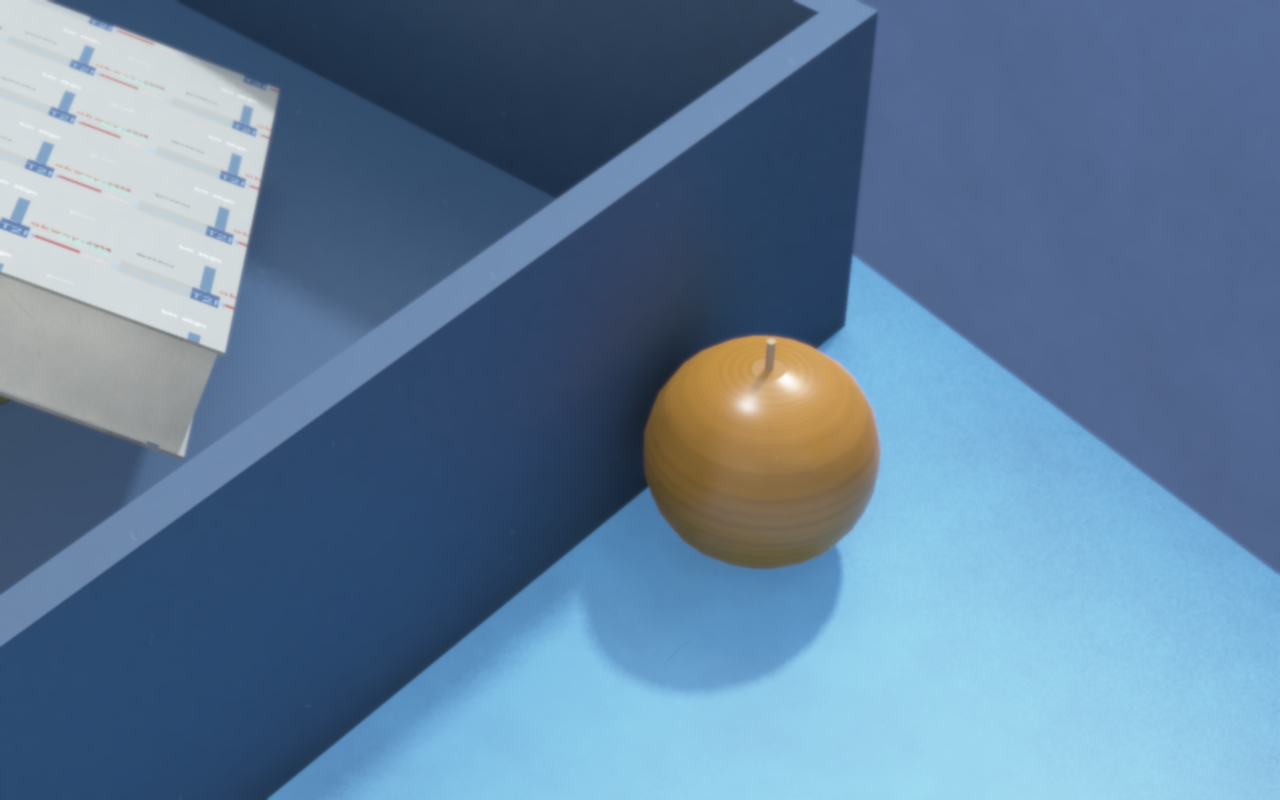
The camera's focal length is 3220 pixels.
Measured in 3D, the distance from pixel x=18, y=445 to pixel x=346, y=20 is 20.9 centimetres.
Pixel x=658, y=635 appears at a camera distance of 91.6 centimetres.
The distance from the camera to pixel x=826, y=507 is 90.5 centimetres.
